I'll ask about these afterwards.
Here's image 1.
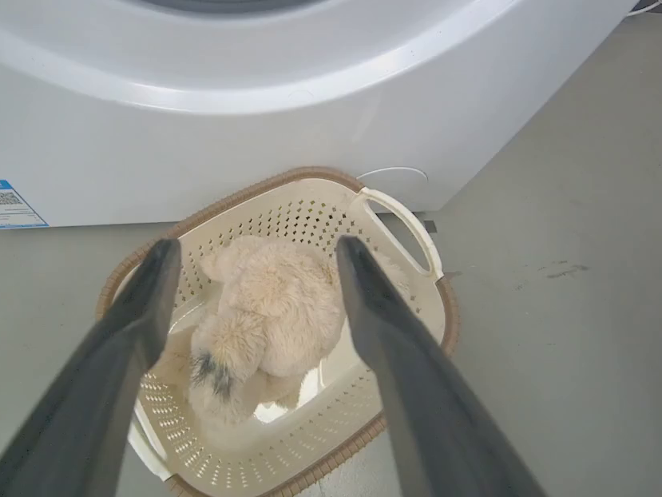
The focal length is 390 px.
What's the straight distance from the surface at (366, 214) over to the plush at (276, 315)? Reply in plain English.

~17.7 cm

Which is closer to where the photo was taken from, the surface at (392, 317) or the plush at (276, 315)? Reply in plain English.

Going with the surface at (392, 317).

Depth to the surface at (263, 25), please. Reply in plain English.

Roughly 27.5 cm.

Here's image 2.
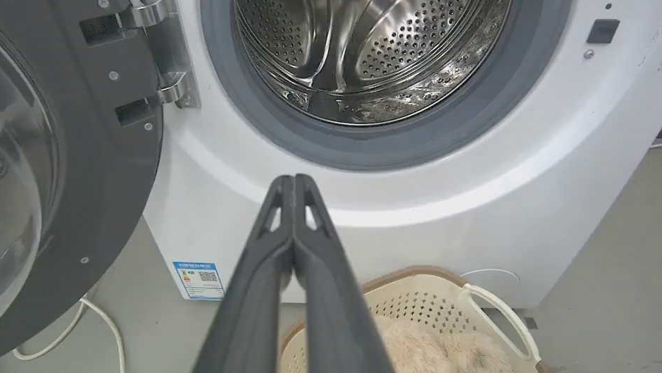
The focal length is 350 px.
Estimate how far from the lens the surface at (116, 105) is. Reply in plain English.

Maybe 27.9 cm.

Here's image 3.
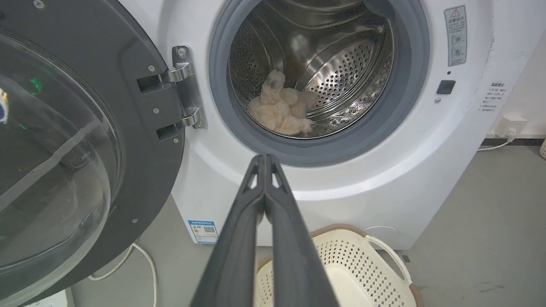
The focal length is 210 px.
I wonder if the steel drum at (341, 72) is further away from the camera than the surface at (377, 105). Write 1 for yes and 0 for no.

1

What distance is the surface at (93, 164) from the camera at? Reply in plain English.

The surface at (93, 164) sits about 21.1 cm away.

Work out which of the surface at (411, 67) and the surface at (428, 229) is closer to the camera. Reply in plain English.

The surface at (411, 67) is nearer.

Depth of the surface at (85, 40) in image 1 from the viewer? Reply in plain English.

It's about 25.1 cm away.

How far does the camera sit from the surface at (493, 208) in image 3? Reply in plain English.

The camera is 67.6 cm from the surface at (493, 208) in image 3.

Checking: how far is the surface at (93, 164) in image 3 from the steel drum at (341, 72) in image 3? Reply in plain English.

I'd say 69.8 cm.

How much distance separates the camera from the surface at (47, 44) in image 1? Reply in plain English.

It's roughly 24.6 cm from the lens.

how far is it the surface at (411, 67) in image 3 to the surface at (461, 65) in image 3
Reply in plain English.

The distance is about 7.6 cm.

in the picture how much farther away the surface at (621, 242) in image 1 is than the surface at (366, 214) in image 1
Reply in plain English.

Estimated 24.5 cm.

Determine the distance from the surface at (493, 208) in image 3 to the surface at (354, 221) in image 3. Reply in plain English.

Close to 60.7 cm.

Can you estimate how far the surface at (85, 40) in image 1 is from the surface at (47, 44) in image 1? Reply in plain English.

2.9 cm or so.

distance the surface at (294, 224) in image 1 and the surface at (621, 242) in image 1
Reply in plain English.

About 53.6 cm, straight-line.

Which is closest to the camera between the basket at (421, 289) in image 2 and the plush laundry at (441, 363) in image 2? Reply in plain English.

Pretty sure it's the plush laundry.

